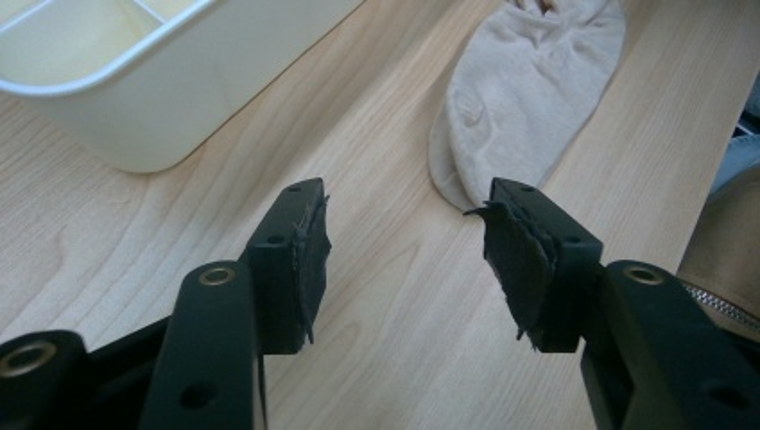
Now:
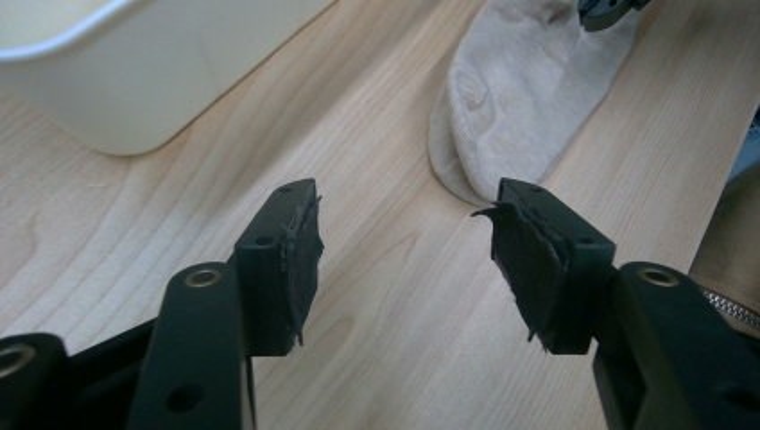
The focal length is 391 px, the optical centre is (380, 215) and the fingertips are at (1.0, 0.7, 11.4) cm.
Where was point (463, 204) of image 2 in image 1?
[462, 215]
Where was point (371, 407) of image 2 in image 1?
[379, 407]
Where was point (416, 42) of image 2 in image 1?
[416, 60]
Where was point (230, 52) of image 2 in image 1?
[242, 75]
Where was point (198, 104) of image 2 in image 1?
[211, 124]
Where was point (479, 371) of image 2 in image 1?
[479, 372]
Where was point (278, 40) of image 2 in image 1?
[286, 61]
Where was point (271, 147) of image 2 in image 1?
[281, 163]
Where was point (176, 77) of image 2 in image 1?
[194, 101]
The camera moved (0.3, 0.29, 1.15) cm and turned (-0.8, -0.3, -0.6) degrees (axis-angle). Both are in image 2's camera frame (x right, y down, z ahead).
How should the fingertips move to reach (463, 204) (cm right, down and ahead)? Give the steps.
In image 1: (462, 215)
Lens distortion: small
Without the rotation = (462, 215) rotated by (0.8, 0.3, 0.6) degrees = (464, 210)
Disparity in y = 210 − 204 = 6 px, too small to triangulate
Depth by eye ≈ 19.2 cm
Right of the camera = (x − centre x) × depth ÷ focal length = (463 − 380) × 19.2 ÷ 391 = 4.1 cm
Down from the camera = (y − centre y) × depth ÷ focal length = (204 − 215) × 19.2 ÷ 391 = -0.5 cm
Offset = (right, down, depth) − fingertips = (4.1, -0.5, 19.2) − (1.0, 0.7, 11.4) = (3.1, -1.2, 7.8) cm
Between the fingers? no
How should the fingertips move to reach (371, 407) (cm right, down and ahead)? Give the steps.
In image 1: (379, 407)
Lens distortion: small
Without the rotation = (379, 407) rotated by (0.8, 0.3, 0.6) degrees = (379, 400)
Disparity in x = 379 − 371 = 8 px, too small to triangulate
Depth by eye ≈ 16.0 cm
Right of the camera = (x − centre x) × depth ÷ focal length = (371 − 380) × 16.0 ÷ 391 = -0.4 cm
Down from the camera = (y − centre y) × depth ÷ focal length = (407 − 215) × 16.0 ÷ 391 = 7.9 cm
Offset = (right, down, depth) − fingertips = (-0.4, 7.9, 16.0) − (1.0, 0.7, 11.4) = (-1.4, 7.2, 4.6) cm
Between the fingers? no
